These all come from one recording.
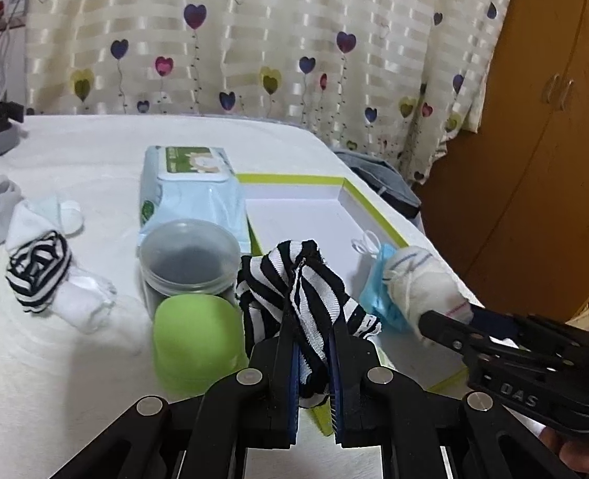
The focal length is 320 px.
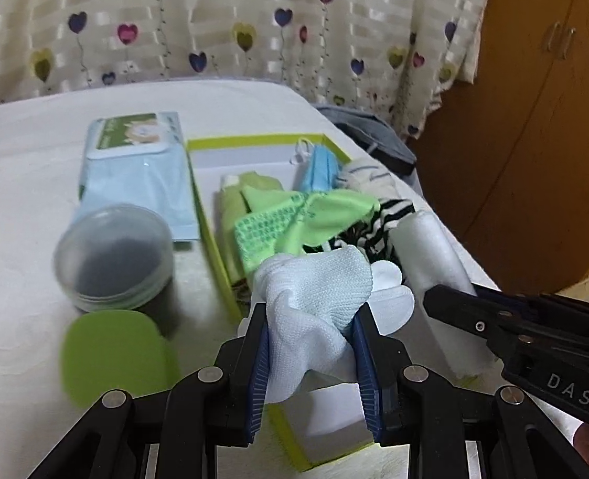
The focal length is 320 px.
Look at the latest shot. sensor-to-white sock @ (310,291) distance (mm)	117
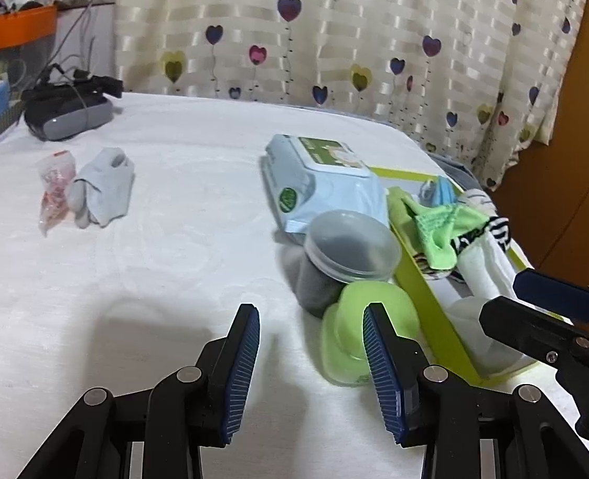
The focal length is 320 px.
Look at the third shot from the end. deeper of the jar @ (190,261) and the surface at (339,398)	jar @ (190,261)
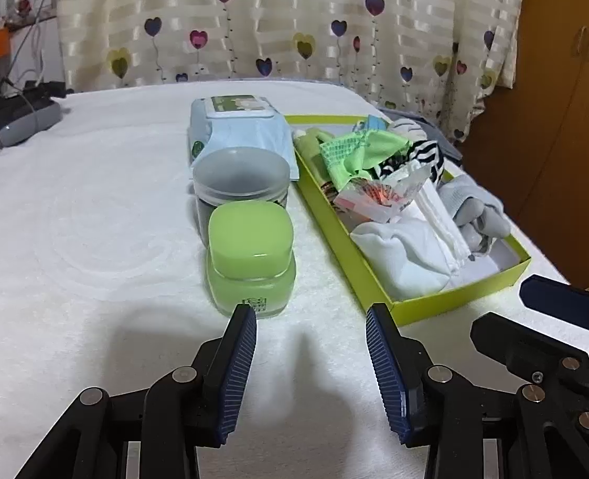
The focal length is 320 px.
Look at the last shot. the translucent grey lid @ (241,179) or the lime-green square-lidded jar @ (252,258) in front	lime-green square-lidded jar
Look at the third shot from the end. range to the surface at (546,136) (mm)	640
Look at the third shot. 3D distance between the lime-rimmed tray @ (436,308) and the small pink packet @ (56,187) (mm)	333
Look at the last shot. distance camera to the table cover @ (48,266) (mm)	205
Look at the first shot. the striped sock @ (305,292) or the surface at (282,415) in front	surface at (282,415)
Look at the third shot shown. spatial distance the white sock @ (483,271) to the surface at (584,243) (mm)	840
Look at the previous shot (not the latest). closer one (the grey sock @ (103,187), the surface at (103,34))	grey sock @ (103,187)
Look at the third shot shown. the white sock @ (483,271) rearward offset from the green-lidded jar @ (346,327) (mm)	85
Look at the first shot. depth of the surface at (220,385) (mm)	76
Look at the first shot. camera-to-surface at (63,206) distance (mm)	241
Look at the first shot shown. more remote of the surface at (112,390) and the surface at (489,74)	surface at (489,74)
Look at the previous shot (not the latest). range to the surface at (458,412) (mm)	61
